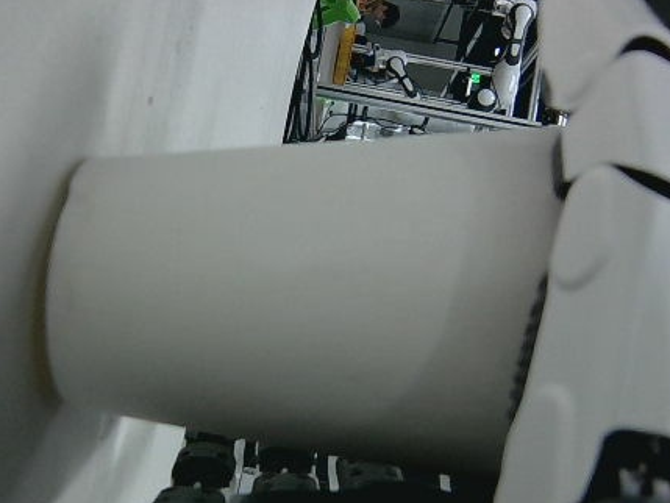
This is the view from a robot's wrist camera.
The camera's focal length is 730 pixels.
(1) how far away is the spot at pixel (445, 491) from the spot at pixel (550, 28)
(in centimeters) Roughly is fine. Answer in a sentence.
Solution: The spot at pixel (445, 491) lies at a distance from the spot at pixel (550, 28) of about 7 cm.
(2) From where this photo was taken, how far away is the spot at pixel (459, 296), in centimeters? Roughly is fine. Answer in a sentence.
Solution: The spot at pixel (459, 296) lies at roughly 10 cm from the camera.
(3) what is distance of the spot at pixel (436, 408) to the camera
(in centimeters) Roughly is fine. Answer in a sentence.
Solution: Relative to the camera, the spot at pixel (436, 408) sits at a depth of 11 cm.
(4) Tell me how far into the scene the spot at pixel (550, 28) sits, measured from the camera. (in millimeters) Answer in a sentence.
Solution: The estimated depth of the spot at pixel (550, 28) from the camera is 115 mm.
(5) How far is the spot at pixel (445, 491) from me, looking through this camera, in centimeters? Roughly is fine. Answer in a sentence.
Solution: From the viewpoint of this photo, the spot at pixel (445, 491) is 11 cm away.
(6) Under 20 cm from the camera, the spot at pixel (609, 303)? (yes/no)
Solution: yes
